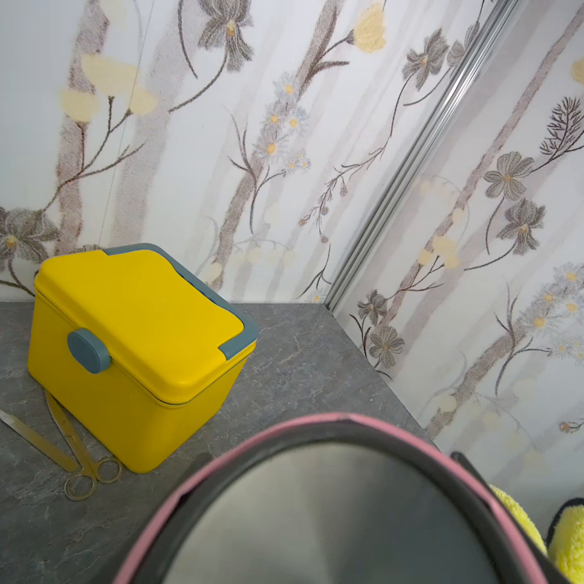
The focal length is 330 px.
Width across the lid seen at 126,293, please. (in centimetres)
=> 20.8
